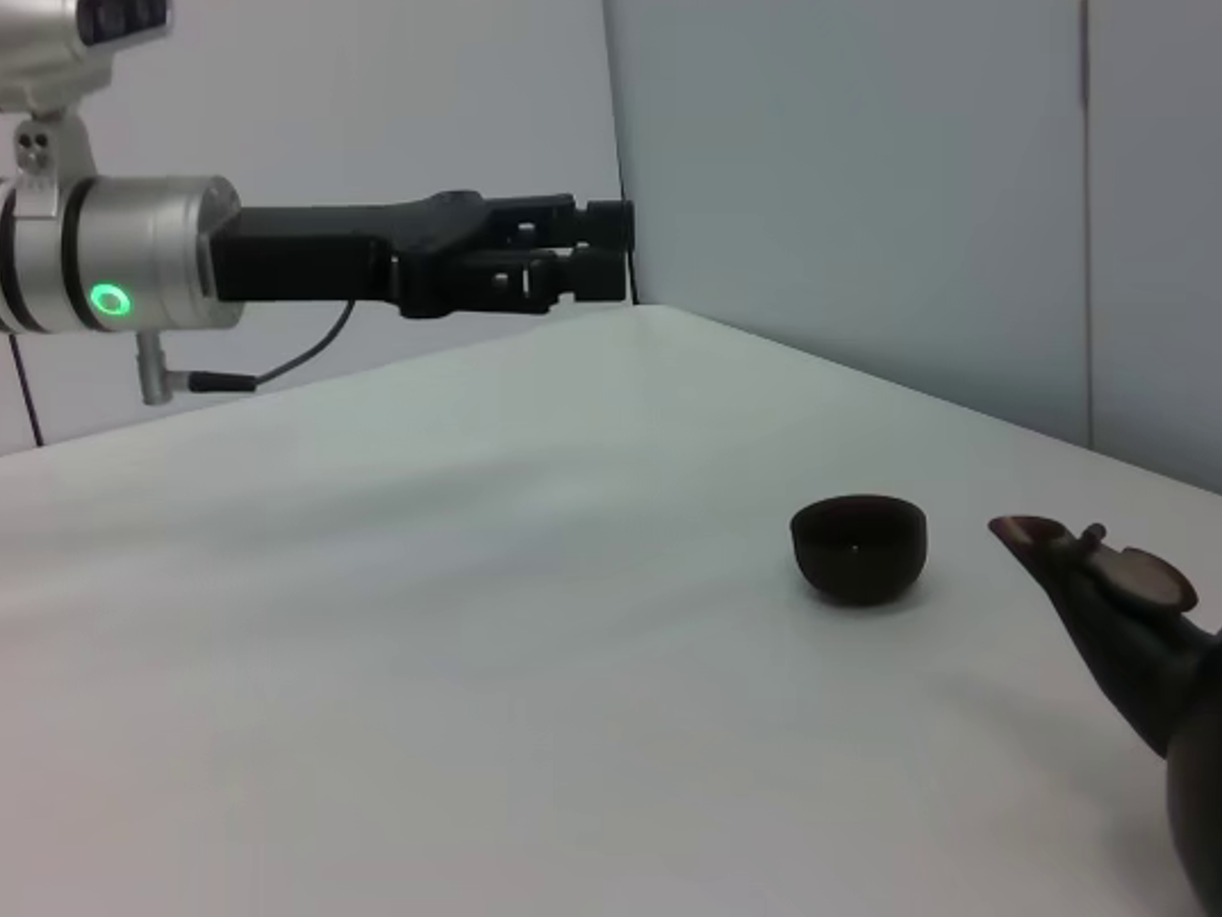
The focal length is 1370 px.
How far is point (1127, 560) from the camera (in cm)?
34.2
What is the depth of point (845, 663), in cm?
48.0
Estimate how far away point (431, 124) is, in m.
0.892
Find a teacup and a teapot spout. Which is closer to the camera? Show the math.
Teacup: at (859, 547), depth ≈ 50.9 cm
Teapot spout: at (1088, 581), depth ≈ 34.0 cm
Comparison: 34.0 < 50.9
Closer: teapot spout
